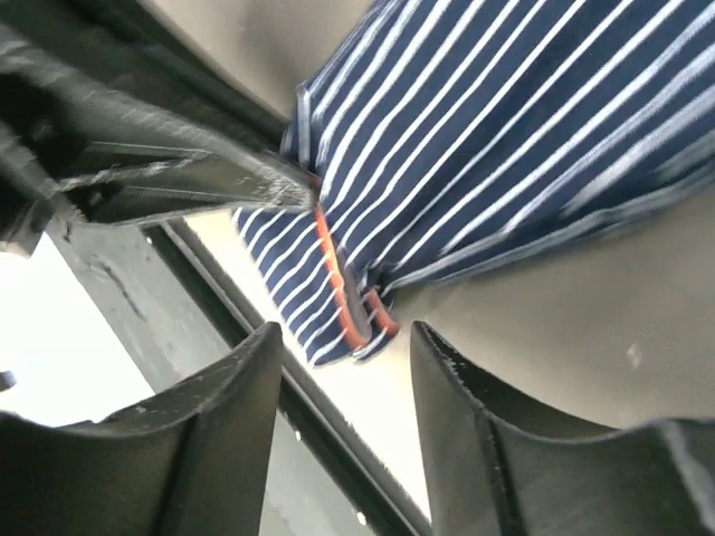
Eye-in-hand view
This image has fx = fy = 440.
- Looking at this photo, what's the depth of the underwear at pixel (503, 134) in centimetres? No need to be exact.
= 11
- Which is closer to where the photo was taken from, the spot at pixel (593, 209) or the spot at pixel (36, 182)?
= spot at pixel (593, 209)
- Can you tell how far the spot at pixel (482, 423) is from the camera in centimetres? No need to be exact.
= 7
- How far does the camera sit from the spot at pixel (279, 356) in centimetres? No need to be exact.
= 14
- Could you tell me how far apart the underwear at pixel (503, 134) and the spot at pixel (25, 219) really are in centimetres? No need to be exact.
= 15
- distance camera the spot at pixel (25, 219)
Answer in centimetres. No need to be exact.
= 14
